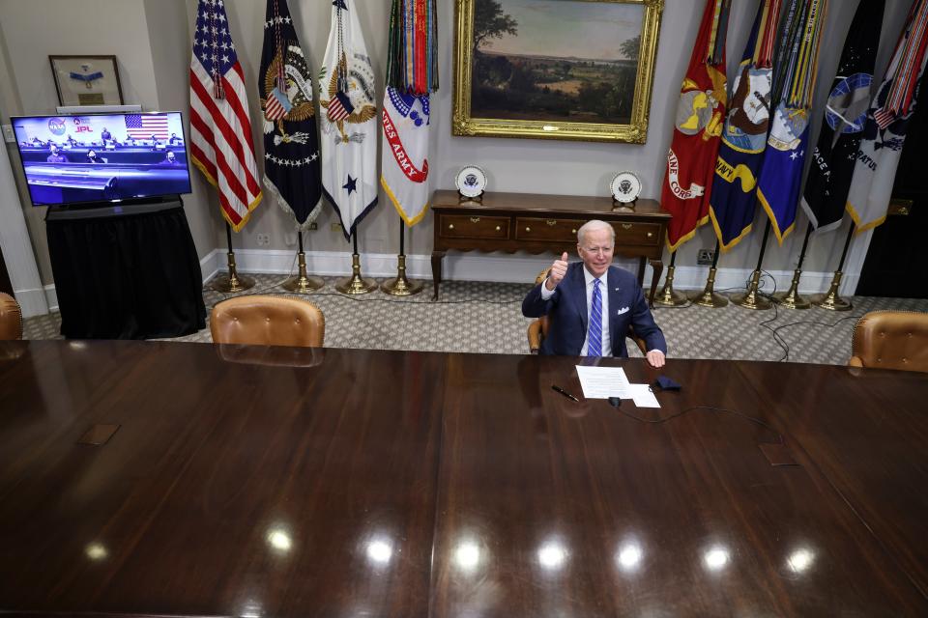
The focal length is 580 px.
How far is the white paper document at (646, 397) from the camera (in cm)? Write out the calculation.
Opposite edges: (629, 384), (660, 406)
Actual size ≈ 13.2 cm
Size in the image = √((660 - 629)² + (406 - 384)²) = 38 px
Depth = focal length · actual size / size in the image = 580 · 13.2 / 38 = 201.5 cm
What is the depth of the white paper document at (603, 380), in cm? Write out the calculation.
Opposite edges: (579, 382), (629, 383)
Actual size ≈ 18.1 cm
Size in the image = √((629 - 579)² + (383 - 382)²) = 50 px
Depth = focal length · actual size / size in the image = 580 · 18.1 / 50 = 210.0 cm
